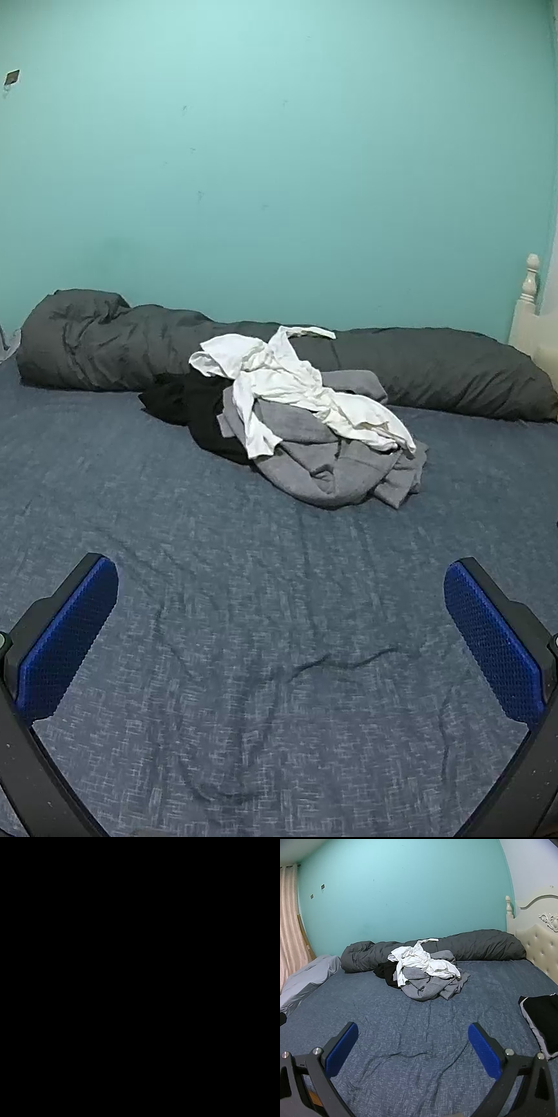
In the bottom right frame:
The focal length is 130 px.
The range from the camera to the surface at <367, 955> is 112 centimetres.
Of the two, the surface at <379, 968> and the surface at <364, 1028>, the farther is the surface at <379, 968>.
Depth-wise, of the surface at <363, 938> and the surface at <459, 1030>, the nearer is the surface at <459, 1030>.
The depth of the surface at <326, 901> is 119 centimetres.
